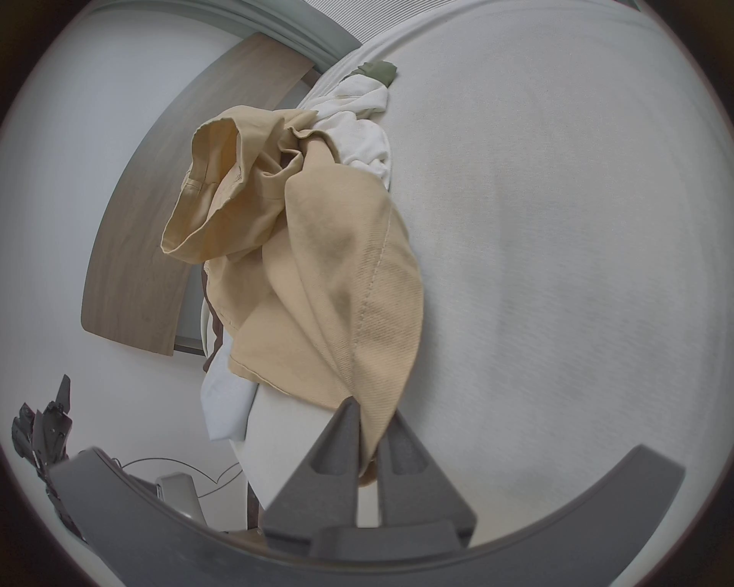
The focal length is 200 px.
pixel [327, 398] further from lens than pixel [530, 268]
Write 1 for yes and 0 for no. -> 1
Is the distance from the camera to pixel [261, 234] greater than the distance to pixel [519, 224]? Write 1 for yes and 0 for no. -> 1
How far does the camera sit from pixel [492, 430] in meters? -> 0.057m
